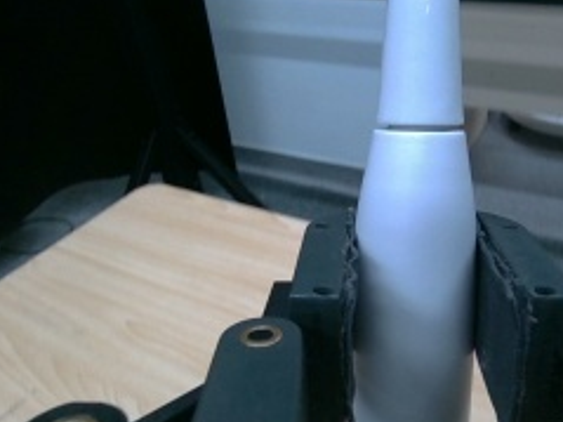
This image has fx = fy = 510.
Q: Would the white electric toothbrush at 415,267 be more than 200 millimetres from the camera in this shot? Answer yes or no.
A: no
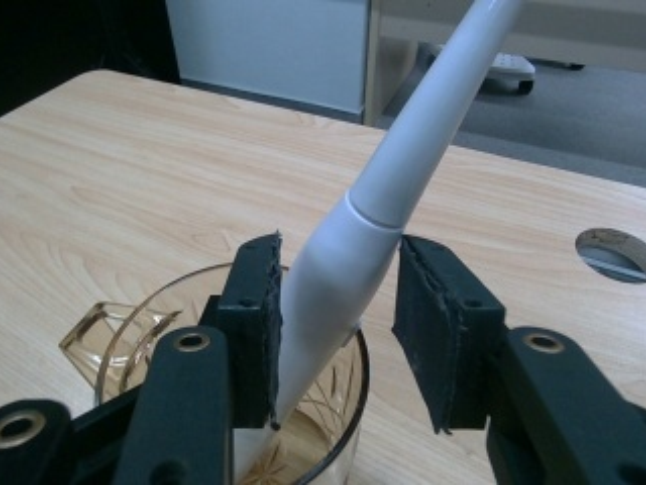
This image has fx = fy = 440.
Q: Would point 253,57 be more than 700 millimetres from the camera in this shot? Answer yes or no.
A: yes
